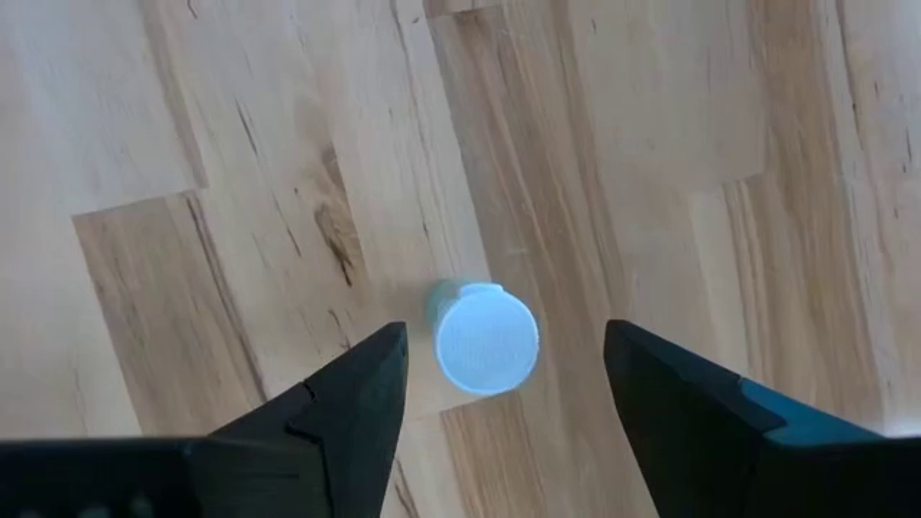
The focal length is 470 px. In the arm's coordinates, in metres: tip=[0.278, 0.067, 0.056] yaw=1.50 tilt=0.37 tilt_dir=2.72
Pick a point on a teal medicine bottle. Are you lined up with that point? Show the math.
Teal medicine bottle: at (488, 341)
Going straight down, the gripper lands at: (508, 332)
Gap right in the picture ≈ -0.005 m
Gap up in the picture ≈ -0.002 m
Picture right, in the arm's axes = (cos(yaw), sin(yaw)) = (cos(1.50), sin(1.50)) = (0.071, 0.997)
Picture up, in the arm's axes = (-sin(yaw), cos(yaw)) = (-0.997, 0.071)
Move = gap right · picture right + gap up · picture up = -0.005 · (0.071, 0.997) + (-0.002) · (-0.997, 0.071) = (0.002, -0.005) m
New position = tip + move = (0.278, 0.067) + (0.002, -0.005) = (0.280, 0.062) m
Distance to move = √(0.002² + (-0.005)²) = 0.005 m
Lined up (within 0.02 m)? 0.005 < 0.02, so yes
